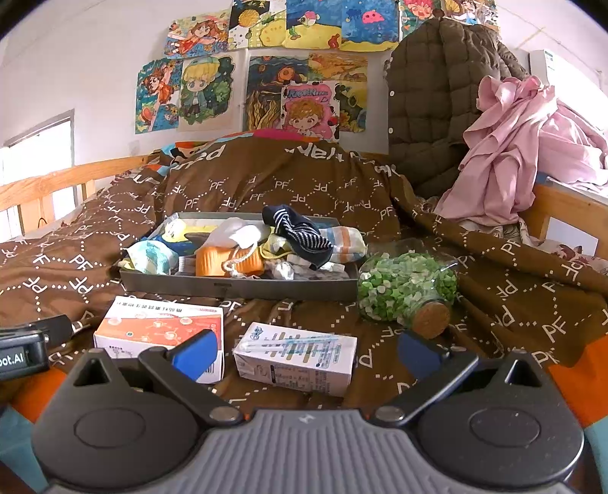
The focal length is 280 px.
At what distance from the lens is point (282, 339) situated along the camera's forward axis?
278 millimetres

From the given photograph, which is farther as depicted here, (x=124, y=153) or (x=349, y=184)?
(x=124, y=153)

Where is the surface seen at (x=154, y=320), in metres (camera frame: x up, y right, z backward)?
(-0.057, -0.155, -0.251)

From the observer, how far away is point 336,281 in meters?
0.372

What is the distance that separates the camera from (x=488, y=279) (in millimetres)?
346

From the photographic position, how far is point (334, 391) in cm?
24.7

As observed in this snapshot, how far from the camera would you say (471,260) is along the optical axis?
0.391 meters

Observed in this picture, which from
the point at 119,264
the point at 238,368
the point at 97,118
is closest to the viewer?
the point at 238,368

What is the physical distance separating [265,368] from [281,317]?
93mm

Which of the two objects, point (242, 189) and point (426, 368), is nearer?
point (426, 368)

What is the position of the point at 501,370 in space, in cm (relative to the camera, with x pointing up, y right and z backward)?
(-3.2, 5.8, -6.5)

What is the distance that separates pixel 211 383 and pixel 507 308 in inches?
13.24

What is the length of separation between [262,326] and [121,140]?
1.404 meters

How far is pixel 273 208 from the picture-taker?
1.345 ft

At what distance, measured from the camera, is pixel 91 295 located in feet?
1.006

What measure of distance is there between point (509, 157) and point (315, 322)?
0.494m

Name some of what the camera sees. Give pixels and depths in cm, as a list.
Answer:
- navy striped sock [300, 236]: 39.9 cm
- white sock [236, 234]: 37.9 cm
- orange-and-white box [152, 327]: 24.0 cm
- pale blue packet [152, 257]: 39.0 cm
- grey tray [239, 289]: 37.3 cm
- white carton [300, 357]: 25.4 cm

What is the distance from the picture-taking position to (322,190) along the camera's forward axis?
2.242 ft
